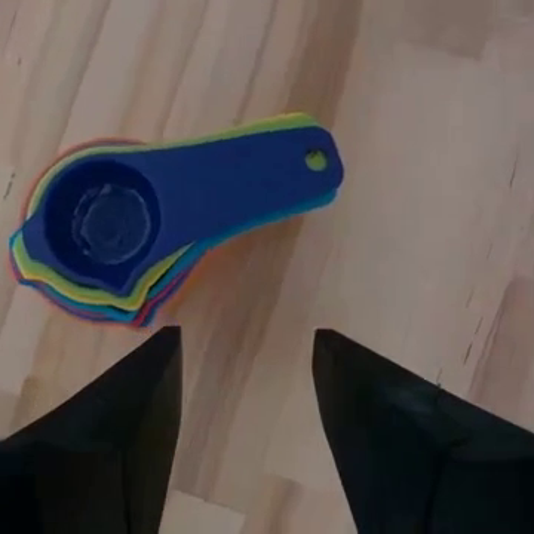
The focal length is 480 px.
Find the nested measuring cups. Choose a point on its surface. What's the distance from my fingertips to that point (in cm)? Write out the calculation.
Where the fingertips would meet: pixel (258, 356), depth ≈ 11.0 cm
Nested measuring cups: pixel (159, 230), depth ≈ 19.3 cm
Ahead = object depth - fingertip depth = 19.3 - 11.0 = 8.3 cm
Right of the fingertips ≈ -3.2 cm
Down from the fingertips ≈ -3.6 cm
Straight-line distance = √(ahead² + right² + down²) = √(8.3² + (-3.2)² + (-3.6)²) = 9.6 cm
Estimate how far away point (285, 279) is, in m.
0.258
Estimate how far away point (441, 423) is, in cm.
6.5
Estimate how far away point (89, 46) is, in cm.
27.7
